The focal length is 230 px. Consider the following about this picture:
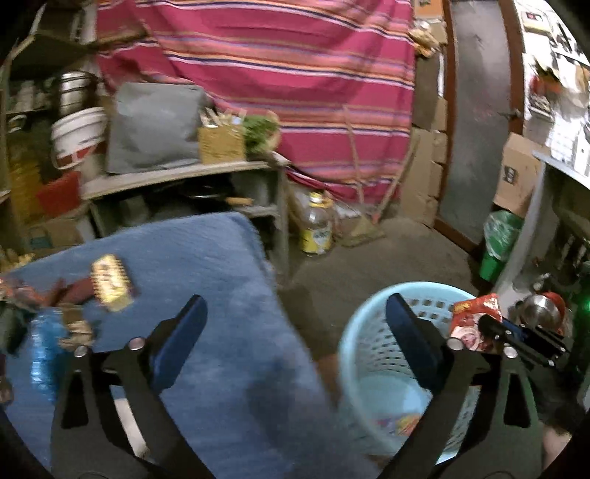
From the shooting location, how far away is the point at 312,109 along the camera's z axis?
1.09m

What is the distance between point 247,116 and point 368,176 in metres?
0.84

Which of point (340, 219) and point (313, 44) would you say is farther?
point (340, 219)

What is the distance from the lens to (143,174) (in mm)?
683

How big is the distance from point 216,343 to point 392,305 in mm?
187

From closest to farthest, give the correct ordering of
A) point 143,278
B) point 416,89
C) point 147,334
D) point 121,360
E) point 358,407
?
point 121,360 < point 358,407 < point 147,334 < point 143,278 < point 416,89

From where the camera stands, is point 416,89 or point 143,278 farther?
point 416,89

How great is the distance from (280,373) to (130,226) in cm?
88.5

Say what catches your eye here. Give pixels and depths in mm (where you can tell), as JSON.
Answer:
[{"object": "blurred orange snack bag", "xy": [398, 423]}, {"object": "blue blanket", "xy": [207, 279], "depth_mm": 292}, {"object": "blue bag", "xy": [44, 353]}, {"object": "gold packet", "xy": [109, 283], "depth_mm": 246}]

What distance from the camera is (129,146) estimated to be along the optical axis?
66.8 centimetres

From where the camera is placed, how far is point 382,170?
4.571 feet

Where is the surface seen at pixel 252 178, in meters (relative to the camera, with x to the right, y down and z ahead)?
(-0.162, -0.213, 0.835)

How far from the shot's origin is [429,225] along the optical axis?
1477 millimetres

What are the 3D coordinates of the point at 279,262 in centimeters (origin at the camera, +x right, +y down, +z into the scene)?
(-7.0, 12.4, 101.2)

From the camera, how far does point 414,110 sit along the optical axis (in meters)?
1.26

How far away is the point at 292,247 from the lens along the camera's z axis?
1263 mm

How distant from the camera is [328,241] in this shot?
1.16m

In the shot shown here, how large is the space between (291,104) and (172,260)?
3.331ft
